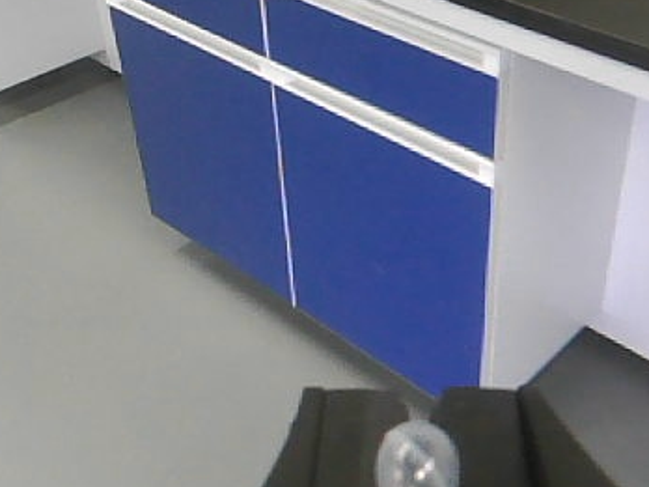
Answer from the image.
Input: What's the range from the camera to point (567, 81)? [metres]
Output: About 1.070 metres.
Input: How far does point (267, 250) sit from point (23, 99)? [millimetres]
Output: Approximately 1087 millimetres.
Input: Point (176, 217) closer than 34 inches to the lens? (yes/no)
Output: no
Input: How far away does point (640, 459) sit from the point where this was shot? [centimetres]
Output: Somewhere near 133.0 centimetres.
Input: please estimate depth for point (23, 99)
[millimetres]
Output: Estimated at 2311 millimetres.
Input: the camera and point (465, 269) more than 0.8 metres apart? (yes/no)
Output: yes
